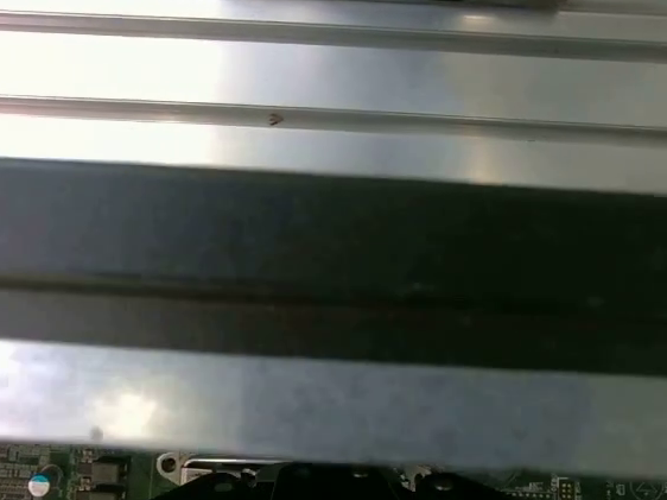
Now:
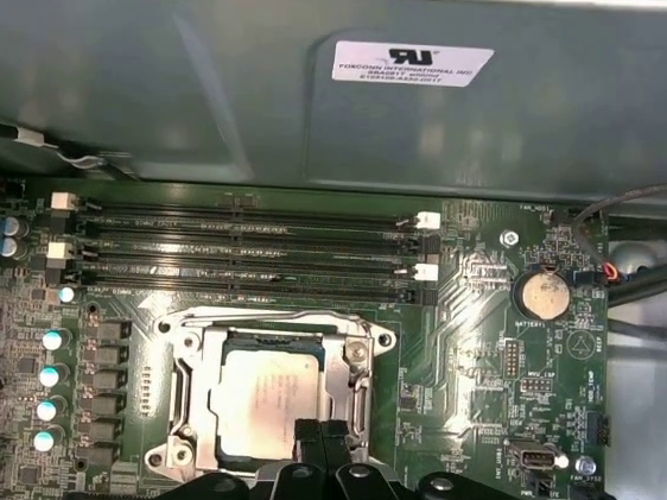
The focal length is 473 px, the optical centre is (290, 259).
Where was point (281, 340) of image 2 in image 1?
hidden
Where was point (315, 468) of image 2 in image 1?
on the gripper
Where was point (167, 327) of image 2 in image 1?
[172, 462]
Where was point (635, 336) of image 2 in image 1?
out of view
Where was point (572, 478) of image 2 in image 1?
out of view
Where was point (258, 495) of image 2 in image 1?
on the gripper
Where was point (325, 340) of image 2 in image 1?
hidden
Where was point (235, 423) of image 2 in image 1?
out of view
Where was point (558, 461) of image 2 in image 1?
out of view
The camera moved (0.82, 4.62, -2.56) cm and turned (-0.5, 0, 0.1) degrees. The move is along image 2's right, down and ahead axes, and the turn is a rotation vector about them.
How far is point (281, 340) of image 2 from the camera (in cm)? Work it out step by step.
Match in image 1: hidden, so can't triangulate
Depth by eye: about 19.8 cm
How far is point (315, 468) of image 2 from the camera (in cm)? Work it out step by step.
Match in image 1: it moves with the camera, so can't triangulate
Depth by eye: about 11.7 cm
